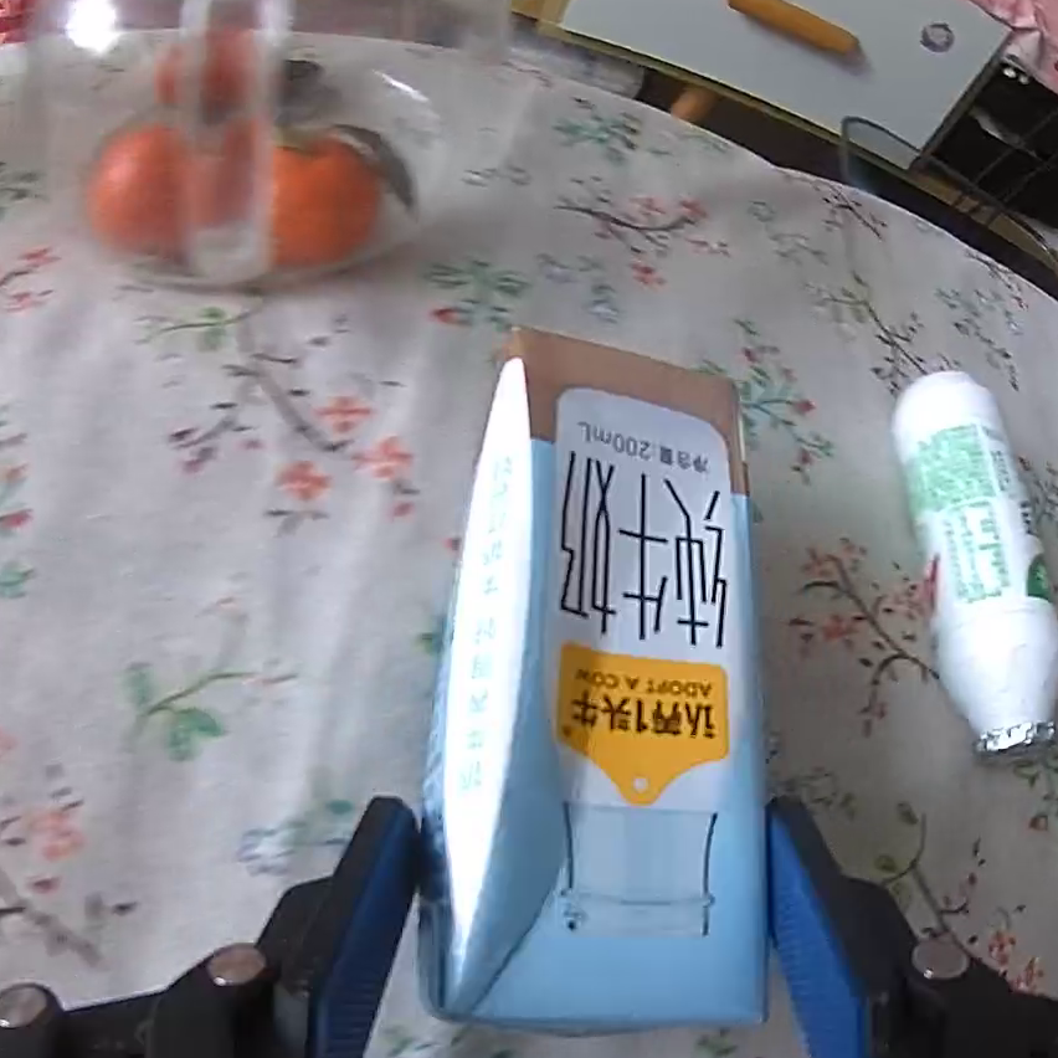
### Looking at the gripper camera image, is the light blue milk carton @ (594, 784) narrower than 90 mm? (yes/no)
Yes

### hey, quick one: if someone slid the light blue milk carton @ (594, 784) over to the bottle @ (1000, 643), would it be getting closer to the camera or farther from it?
Farther

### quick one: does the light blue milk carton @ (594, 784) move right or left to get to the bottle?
Right

